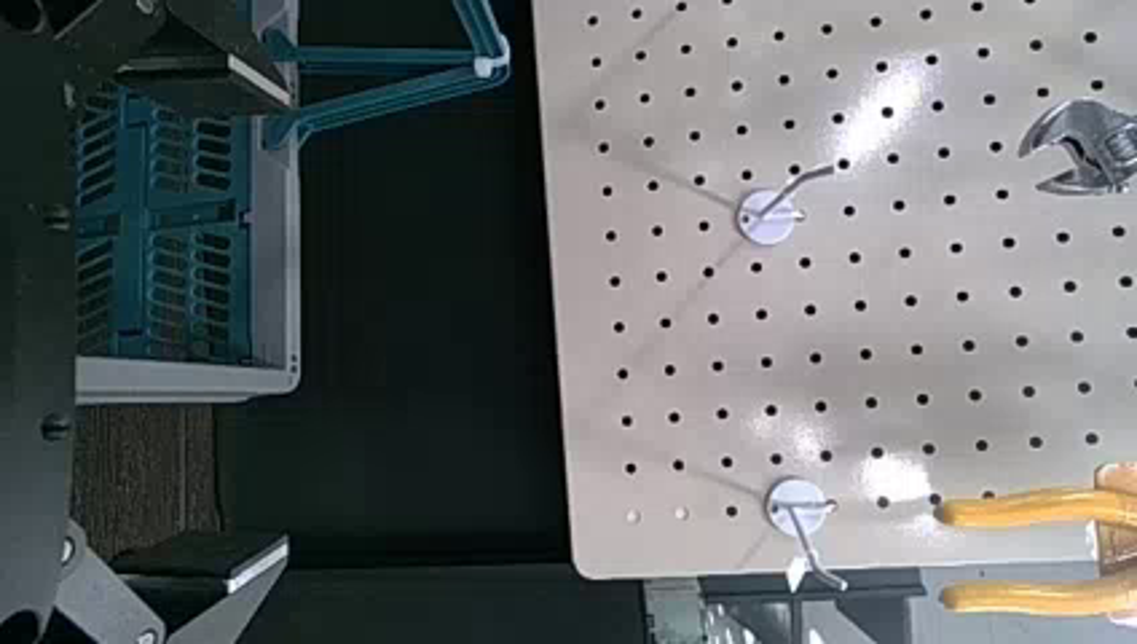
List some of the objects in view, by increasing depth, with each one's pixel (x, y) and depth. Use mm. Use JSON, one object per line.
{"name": "yellow handled pliers", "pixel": [1111, 513], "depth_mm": 236}
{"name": "silver adjustable wrench", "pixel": [1100, 140], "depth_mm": 251}
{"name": "teal plastic basket", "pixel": [162, 194], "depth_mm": 283}
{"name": "white pegboard hook", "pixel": [797, 508], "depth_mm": 338}
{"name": "white pegboard", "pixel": [811, 240], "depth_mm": 351}
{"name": "white pegboard hook", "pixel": [768, 218], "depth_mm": 351}

